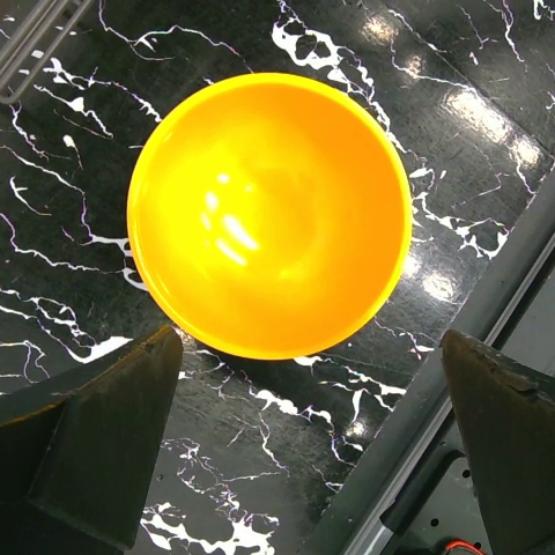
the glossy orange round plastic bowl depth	0.213 metres
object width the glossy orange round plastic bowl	0.110 metres
